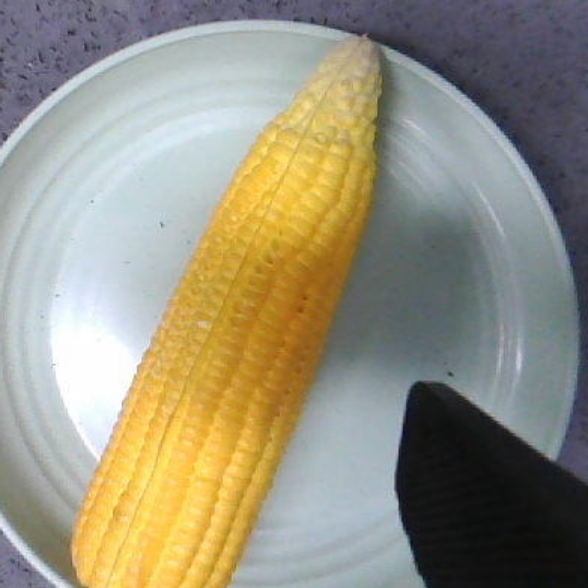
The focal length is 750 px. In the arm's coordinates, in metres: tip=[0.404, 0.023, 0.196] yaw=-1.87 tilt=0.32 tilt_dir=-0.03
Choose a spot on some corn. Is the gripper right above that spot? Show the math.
Corn: at (226, 370)
Going straight down, the gripper lands at: (211, 334)
Error right in the picture ≈ 0.005 m
Error up in the picture ≈ -0.010 m
Picture right, in the arm's axes = (cos(yaw), sin(yaw)) = (cos(-1.87), sin(-1.87)) = (-0.295, -0.956)
Picture up, in the arm's axes = (-sin(yaw), cos(yaw)) = (0.956, -0.295)
Move = error right × picture right + error up × picture up = 0.005 × (-0.295, -0.956) + (-0.010) × (0.956, -0.295) = (-0.011, -0.002) m
Goal = tip + move = (0.404, 0.023) + (-0.011, -0.002) = (0.393, 0.021) m
Distance to move = √((-0.011)² + (-0.002)²) = 0.011 m
Lined up (within 0.02 m)? 0.011 < 0.02, so yes
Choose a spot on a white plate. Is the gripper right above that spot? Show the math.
White plate: at (86, 215)
Going straight down, the gripper lands at: (211, 334)
Error right in the picture ≈ -0.045 m
Error up in the picture ≈ 0.032 m
Picture right, in the arm's axes = (cos(yaw), sin(yaw)) = (cos(-1.87), sin(-1.87)) = (-0.295, -0.956)
Picture up, in the arm's axes = (-sin(yaw), cos(yaw)) = (0.956, -0.295)
Move = error right × picture right + error up × picture up = -0.045 × (-0.295, -0.956) + 0.032 × (0.956, -0.295) = (0.044, 0.034) m
Goal = tip + move = (0.404, 0.023) + (0.044, 0.034) = (0.448, 0.057) m
Distance to move = √(0.044² + 0.034²) = 0.056 m
Lined up (within 0.02 m)? 0.056 ≥ 0.02, so no
